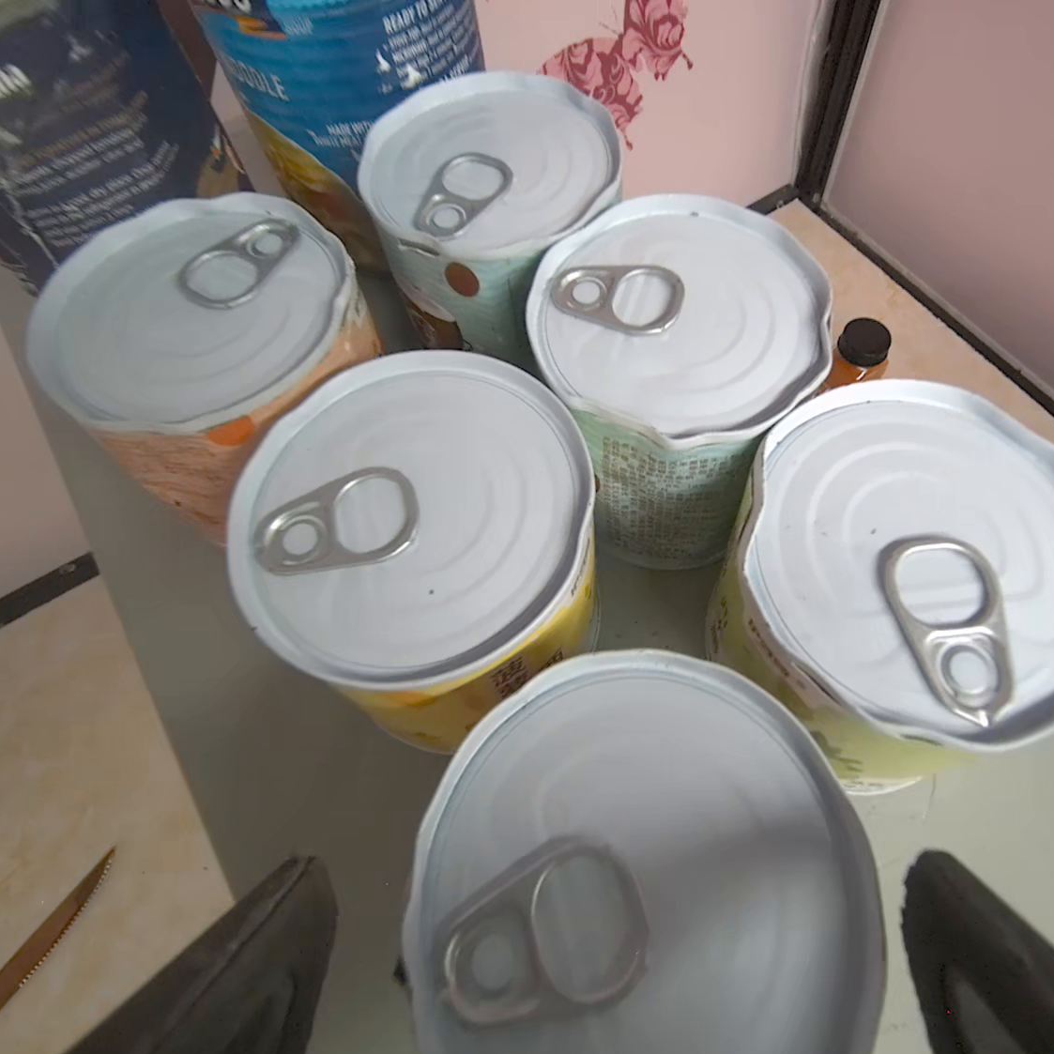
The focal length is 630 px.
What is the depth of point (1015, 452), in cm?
13.4
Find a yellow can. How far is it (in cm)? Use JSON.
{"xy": [410, 527], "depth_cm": 12.9}
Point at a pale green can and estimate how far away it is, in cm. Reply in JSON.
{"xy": [673, 313], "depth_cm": 15.0}
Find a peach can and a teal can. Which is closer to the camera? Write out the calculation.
Peach can: pixel (188, 322), depth ≈ 15.4 cm
Teal can: pixel (488, 156), depth ≈ 17.8 cm
Compare the depths: 15.4 < 17.8
Closer to the camera: peach can
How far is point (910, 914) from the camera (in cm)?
9.5
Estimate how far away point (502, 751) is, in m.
0.11
